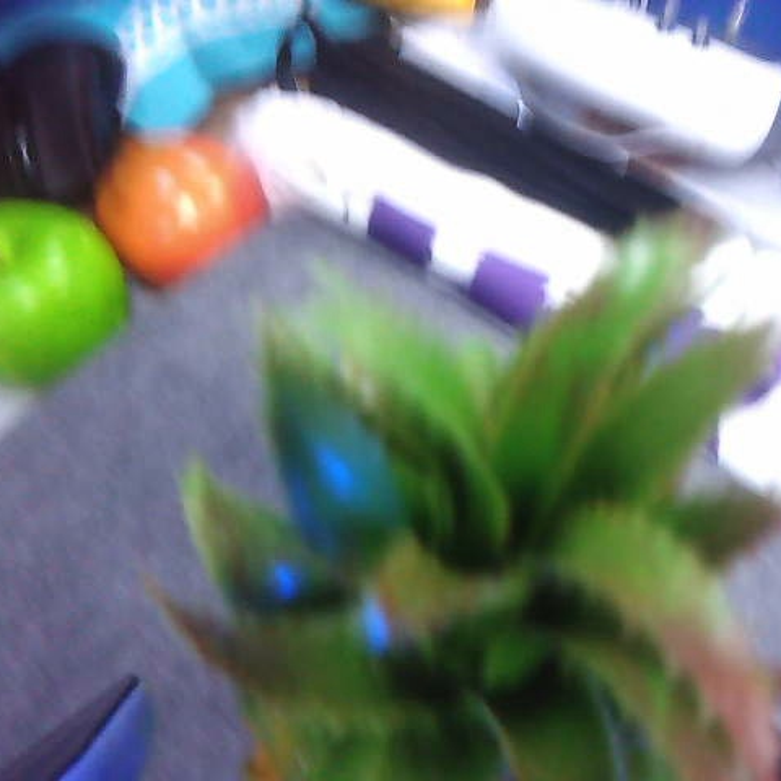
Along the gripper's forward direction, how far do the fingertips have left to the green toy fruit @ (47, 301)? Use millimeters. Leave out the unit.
212
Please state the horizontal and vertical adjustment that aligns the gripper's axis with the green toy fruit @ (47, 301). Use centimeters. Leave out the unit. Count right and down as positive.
[-17.3, 3.3]
